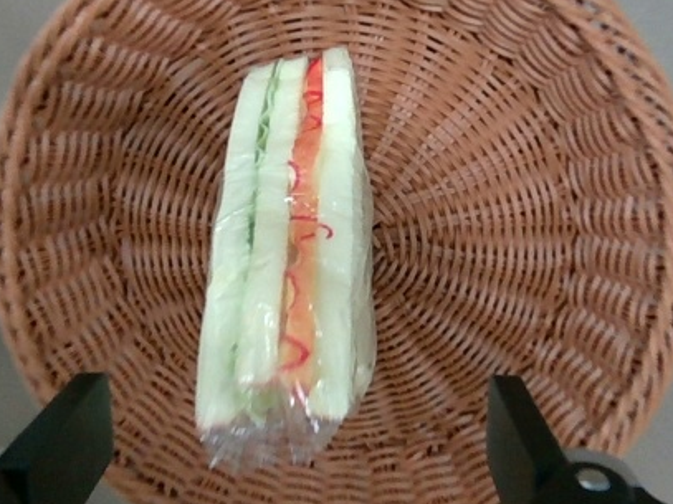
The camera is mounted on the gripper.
Sideways move to line up with the sandwich near column 285, row 255, please. A rough figure will do. Answer: 10 millimetres to the left
vertical distance from gripper axis to the sandwich near column 285, row 255 (gripper frame)? A rough figure will do. Answer: 19 millimetres up
What planar nudge makes the fingers point straight at the round brown wicker basket near column 529, row 172? A rough figure will do. Answer: 94 millimetres to the right / 33 millimetres up
Tell me the along-axis distance from the gripper's tips to the sandwich near column 285, row 255. A rough figure will do. Answer: 53 millimetres
